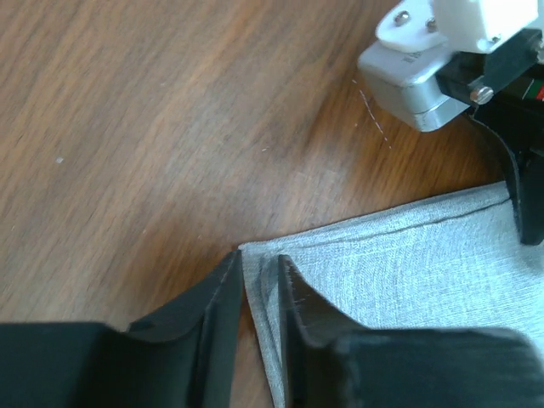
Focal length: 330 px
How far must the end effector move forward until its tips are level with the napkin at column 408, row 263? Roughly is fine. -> 2 cm
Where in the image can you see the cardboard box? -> No cardboard box in view, so I can't say.
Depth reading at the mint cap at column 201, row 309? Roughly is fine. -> I can't spot any mint cap.
